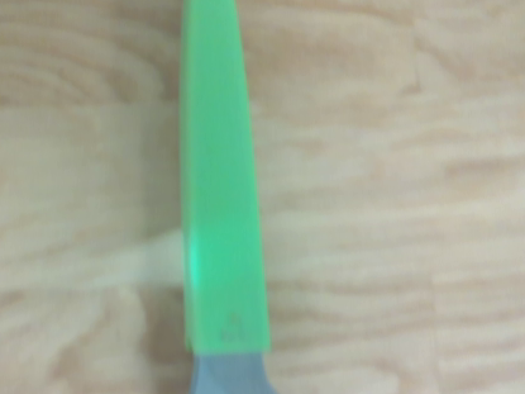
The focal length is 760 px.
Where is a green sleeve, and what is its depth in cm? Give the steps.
Pixel: (225, 222)
Edges: (180, 150), (254, 147)
Size in pixels = sqrt((254 - 180)^2 + (150 - 147)^2) = 74 px
Actual size ≈ 1.8 cm
Depth = focal length * actual size / size in pixels = 760 * 1.8 / 74 = 18.5 cm
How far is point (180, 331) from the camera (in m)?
0.21
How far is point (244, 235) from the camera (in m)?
0.19
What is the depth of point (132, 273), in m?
0.21
